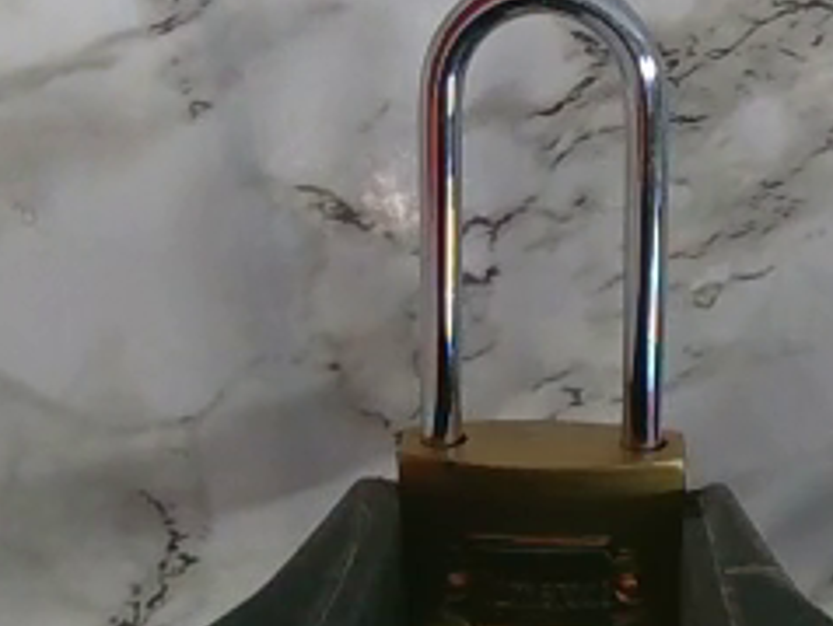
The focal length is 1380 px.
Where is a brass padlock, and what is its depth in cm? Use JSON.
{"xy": [540, 522], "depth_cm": 12.8}
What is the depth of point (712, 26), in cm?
18.3
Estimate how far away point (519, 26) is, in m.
0.168
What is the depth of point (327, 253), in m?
0.164
